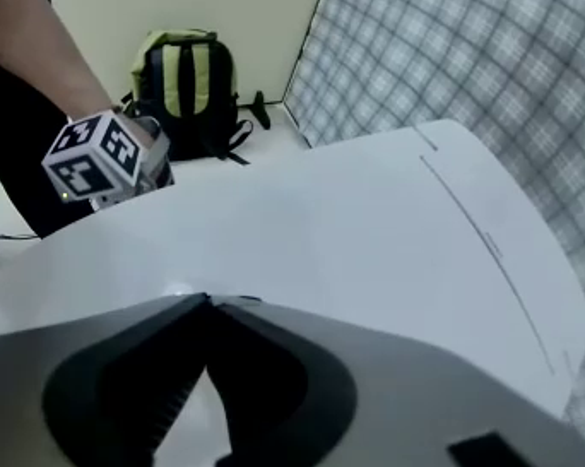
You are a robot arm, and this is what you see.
Operator: How much is the distance from the point at (269, 231) to the point at (395, 125) in mm? Answer in JSON.
Robot: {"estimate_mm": 571}
Operator: Depth of the point at (142, 24) from the viewer in mm? Answer in JSON.
Robot: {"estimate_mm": 466}
Operator: What distance is the point at (425, 250) from the camera at in mm? Answer in JSON.
Robot: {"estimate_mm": 254}
Operator: Depth check: is the point at (293, 35) in front of the point at (399, 266) from the camera's point of view? Answer in JSON.
Robot: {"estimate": false}
Operator: closer one? the point at (218, 9) / the point at (269, 231)
Answer in JSON.
Robot: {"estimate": "point at (269, 231)"}
Operator: depth of the point at (395, 125)
Measure in mm. Answer in JSON.
Robot: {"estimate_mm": 625}
